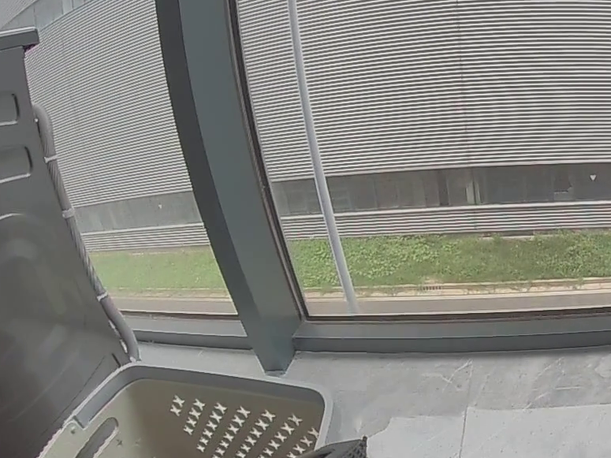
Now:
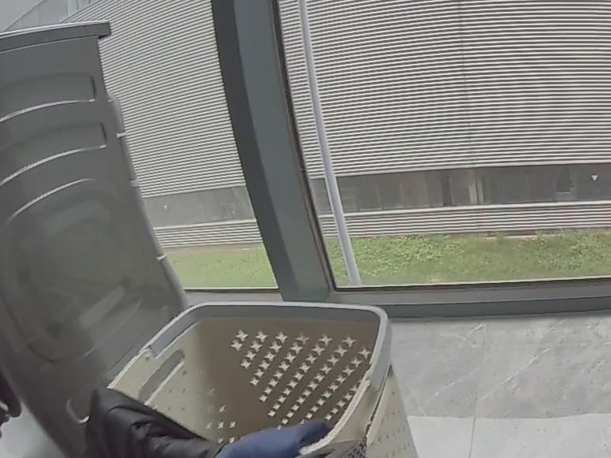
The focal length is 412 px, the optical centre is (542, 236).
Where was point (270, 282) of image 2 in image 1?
[231, 307]
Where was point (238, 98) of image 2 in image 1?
[185, 109]
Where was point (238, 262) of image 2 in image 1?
[204, 287]
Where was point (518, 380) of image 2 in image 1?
[508, 433]
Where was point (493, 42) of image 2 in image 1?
[478, 38]
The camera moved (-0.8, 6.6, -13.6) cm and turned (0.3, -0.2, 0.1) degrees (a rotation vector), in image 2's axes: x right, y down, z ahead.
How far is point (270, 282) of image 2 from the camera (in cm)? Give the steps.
In image 1: (231, 307)
Lens distortion: too large to triangulate
Depth ~ 110.3 cm
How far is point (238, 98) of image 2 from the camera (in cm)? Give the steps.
In image 1: (185, 109)
Lens distortion: too large to triangulate
Depth ~ 73.6 cm
